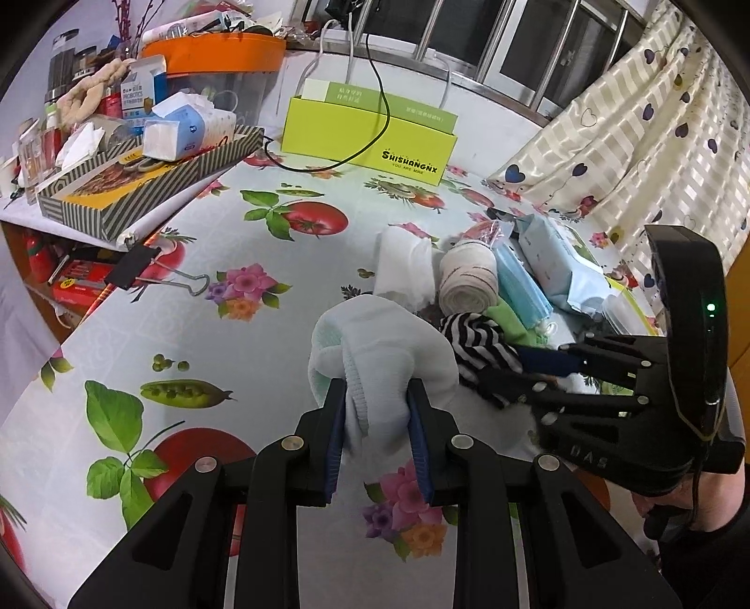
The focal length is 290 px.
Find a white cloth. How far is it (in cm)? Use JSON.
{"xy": [368, 341], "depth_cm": 10.7}
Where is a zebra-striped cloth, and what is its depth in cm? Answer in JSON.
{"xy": [475, 337], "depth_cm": 17.9}
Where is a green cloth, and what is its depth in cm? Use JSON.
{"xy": [501, 314], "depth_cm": 18.9}
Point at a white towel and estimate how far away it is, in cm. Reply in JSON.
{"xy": [467, 267], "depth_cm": 20.3}
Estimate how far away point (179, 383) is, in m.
0.131
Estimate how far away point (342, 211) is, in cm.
29.6
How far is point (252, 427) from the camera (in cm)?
13.0
